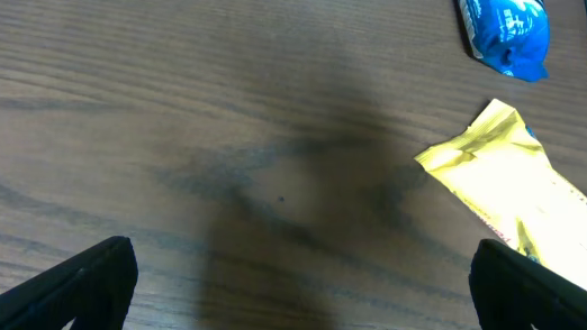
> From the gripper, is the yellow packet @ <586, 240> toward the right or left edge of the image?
Right
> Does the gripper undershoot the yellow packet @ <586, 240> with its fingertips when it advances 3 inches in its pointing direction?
No
